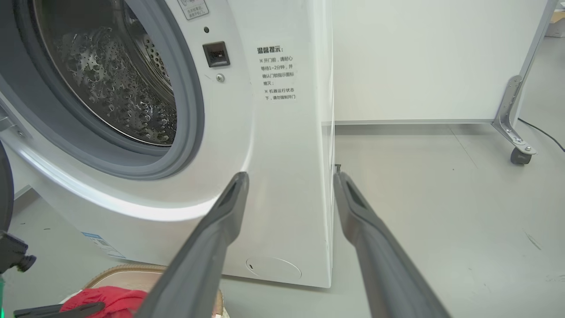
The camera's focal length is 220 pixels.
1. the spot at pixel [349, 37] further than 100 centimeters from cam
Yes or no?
No
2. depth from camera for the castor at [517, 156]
Estimated at 60.0 centimeters.
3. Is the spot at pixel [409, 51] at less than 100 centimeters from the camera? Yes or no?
Yes
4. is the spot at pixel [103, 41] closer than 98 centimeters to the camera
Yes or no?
Yes
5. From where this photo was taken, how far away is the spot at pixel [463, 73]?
Around 63.0 centimeters.
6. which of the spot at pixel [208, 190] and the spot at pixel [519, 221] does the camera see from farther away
The spot at pixel [519, 221] is the farther one.
